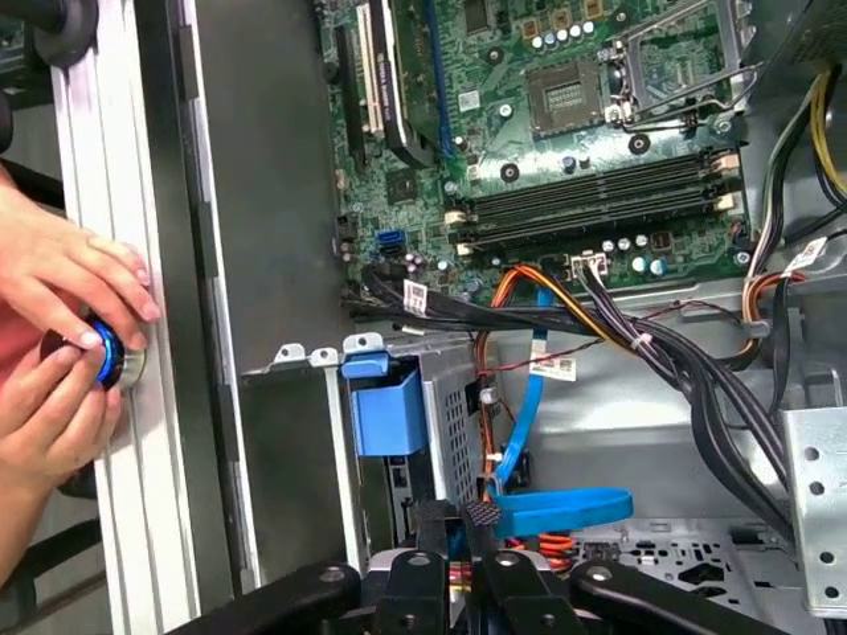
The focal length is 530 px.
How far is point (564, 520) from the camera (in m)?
0.174
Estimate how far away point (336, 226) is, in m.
0.357
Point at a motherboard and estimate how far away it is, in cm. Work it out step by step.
Position in the image: (557, 135)
Opposite edges: (335, 155), (738, 131)
Size in the image = sqrt((738 - 335)**2 + (155 - 131)**2) = 404 px
True size ~ 24.7 cm
Distance from the camera = focal length * true size / size in the image = 530 * 24.7 / 404 = 32.4 cm
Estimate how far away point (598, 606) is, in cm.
10.3
